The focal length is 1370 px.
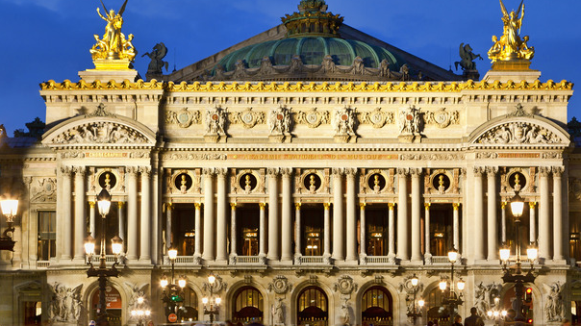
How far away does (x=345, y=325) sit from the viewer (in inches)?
3111

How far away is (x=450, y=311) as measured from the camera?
2990 inches

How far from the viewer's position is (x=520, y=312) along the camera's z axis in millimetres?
52032

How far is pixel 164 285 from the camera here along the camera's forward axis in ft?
257

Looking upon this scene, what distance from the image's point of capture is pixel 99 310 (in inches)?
2035

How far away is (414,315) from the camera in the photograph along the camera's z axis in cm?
7953
